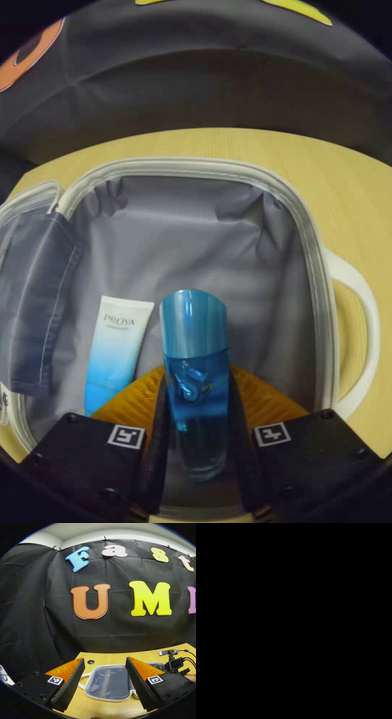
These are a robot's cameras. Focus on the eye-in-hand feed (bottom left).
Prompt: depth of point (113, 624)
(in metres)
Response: 0.613 m

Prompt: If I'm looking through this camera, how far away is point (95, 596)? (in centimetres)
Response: 61.9 cm

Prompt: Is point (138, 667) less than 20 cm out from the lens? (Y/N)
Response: Y

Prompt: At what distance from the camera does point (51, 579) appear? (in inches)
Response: 23.8 in

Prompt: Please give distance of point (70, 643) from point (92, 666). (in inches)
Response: 12.4 in

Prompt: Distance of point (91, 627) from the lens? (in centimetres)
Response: 64.8 cm

